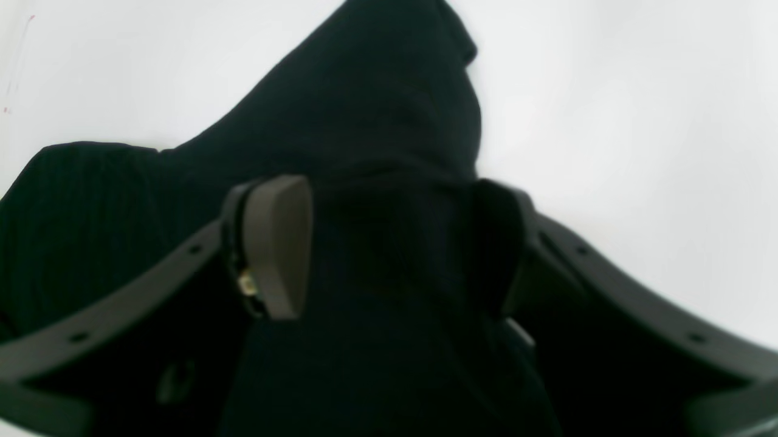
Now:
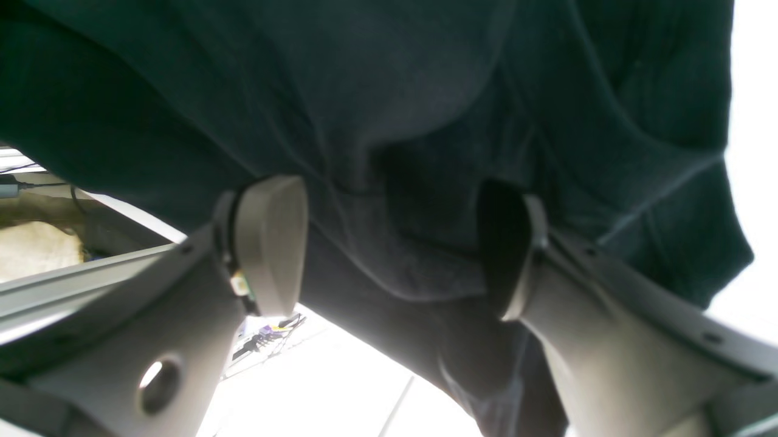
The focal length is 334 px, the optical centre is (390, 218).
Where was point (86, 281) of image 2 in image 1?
out of view
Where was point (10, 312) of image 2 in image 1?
out of view
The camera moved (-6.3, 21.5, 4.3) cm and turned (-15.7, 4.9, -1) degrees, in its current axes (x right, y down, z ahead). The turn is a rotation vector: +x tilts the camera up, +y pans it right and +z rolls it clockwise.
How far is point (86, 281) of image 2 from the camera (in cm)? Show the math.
Match in image 1: out of view, so can't triangulate
Estimated depth ≈ 24.5 cm
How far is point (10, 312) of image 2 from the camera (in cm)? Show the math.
Match in image 1: out of view, so can't triangulate
Estimated depth ≈ 20.0 cm
